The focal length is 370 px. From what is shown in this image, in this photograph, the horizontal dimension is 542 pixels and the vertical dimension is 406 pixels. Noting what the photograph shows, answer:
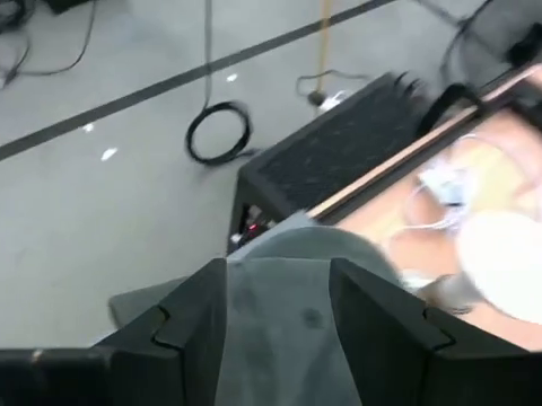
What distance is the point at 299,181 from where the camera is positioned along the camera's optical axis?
33.47 inches

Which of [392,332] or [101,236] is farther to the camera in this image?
[101,236]

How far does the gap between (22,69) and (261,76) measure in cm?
115.1

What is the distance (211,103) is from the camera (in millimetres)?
1722

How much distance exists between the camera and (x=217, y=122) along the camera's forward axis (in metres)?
1.600

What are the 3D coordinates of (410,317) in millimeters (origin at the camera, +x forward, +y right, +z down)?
(71, 26, 22)

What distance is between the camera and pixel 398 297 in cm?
8.0

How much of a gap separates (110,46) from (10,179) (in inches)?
34.19

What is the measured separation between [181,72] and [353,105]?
1099 millimetres

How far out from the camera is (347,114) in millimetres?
984

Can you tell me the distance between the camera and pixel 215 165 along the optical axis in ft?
5.002

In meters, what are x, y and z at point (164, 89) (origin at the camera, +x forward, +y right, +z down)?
(1.710, -0.509, -0.540)

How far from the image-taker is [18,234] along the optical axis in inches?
48.84

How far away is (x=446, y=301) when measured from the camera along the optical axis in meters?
0.362

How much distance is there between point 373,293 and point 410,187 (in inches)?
19.12

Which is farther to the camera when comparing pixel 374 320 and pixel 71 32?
pixel 71 32

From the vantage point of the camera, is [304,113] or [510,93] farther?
[304,113]

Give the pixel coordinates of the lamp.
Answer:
(512, 268)
